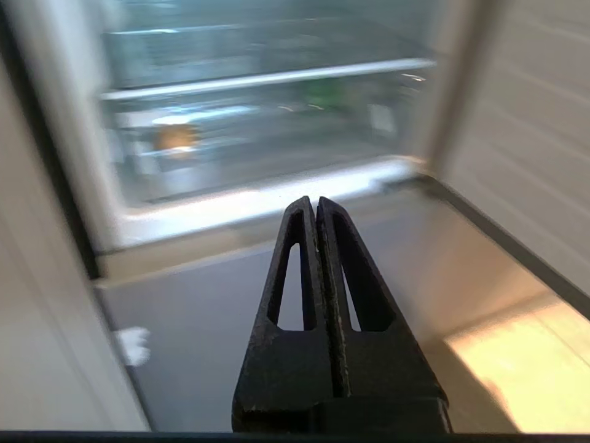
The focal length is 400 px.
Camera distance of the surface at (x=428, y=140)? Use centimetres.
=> Around 71.0 centimetres.
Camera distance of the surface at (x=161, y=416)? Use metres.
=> Around 0.771 metres.
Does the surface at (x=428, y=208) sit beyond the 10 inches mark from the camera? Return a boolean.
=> True
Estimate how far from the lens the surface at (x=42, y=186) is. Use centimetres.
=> Around 49.5 centimetres.
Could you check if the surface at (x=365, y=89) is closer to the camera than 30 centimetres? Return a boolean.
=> False
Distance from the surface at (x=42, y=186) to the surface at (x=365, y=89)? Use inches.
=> Around 18.7 inches.
